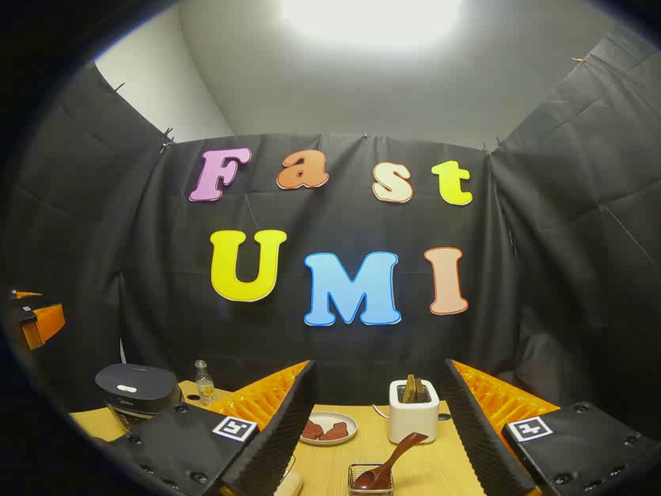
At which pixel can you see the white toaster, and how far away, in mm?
413,416, 439 mm
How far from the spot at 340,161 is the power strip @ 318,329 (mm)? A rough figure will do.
Can't see any power strip.
